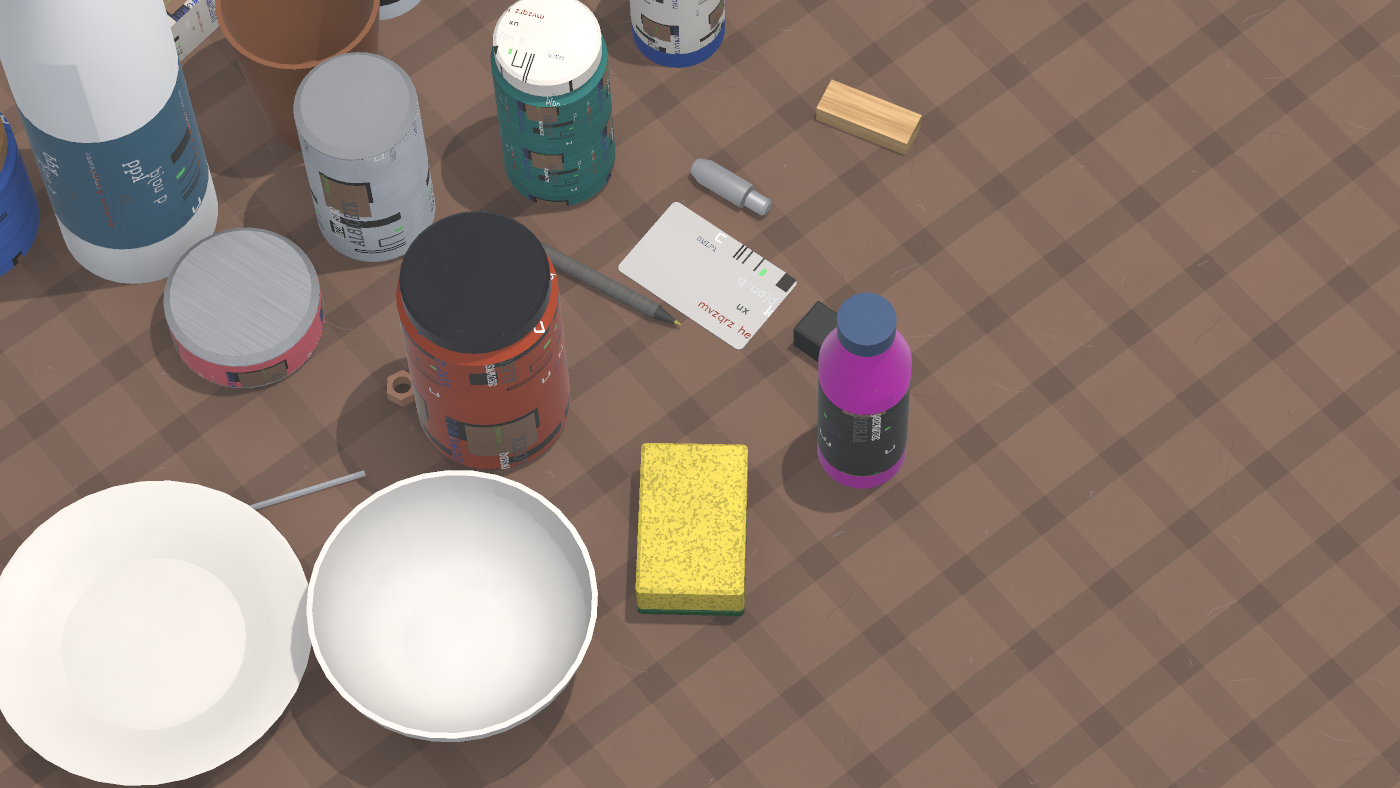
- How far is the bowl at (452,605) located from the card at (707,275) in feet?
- approximately 0.8 feet
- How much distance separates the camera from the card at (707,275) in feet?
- approximately 6.9 feet
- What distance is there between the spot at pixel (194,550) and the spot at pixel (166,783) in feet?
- approximately 0.4 feet
